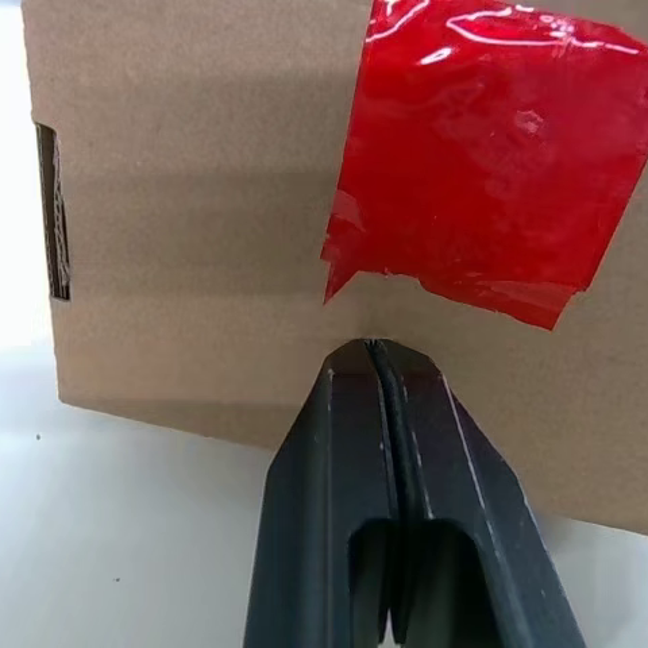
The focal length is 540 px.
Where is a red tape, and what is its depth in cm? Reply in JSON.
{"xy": [505, 127], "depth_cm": 7.4}
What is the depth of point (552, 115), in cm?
7.2
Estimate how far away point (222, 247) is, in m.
0.091
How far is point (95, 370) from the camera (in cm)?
10.5
